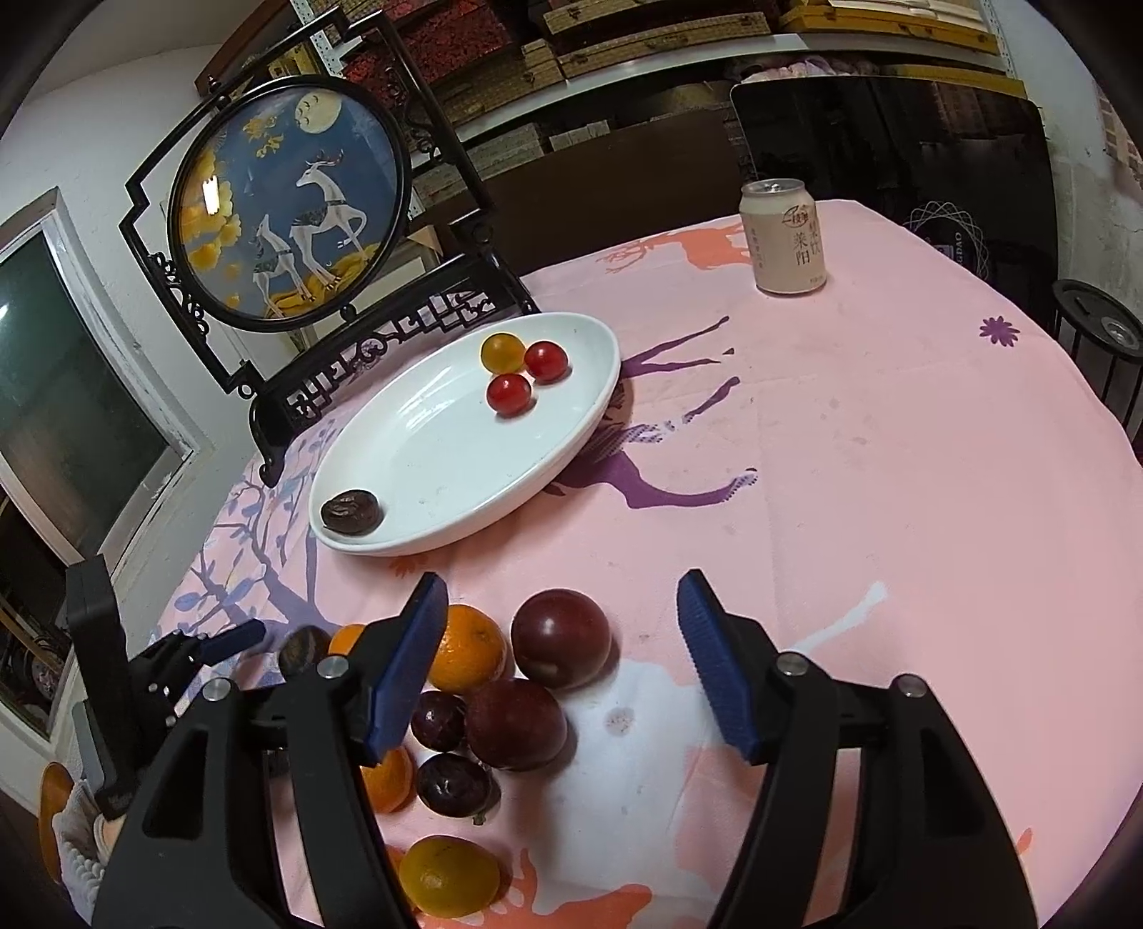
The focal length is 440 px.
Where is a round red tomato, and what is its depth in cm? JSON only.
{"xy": [509, 391], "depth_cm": 29.9}
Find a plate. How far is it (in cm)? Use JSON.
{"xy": [446, 466], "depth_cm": 30.5}
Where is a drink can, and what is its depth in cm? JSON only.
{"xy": [779, 211], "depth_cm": 25.9}
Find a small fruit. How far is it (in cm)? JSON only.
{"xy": [473, 649], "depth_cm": 16.5}
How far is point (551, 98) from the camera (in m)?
0.80
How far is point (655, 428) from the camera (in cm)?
25.5
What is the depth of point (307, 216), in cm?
36.3
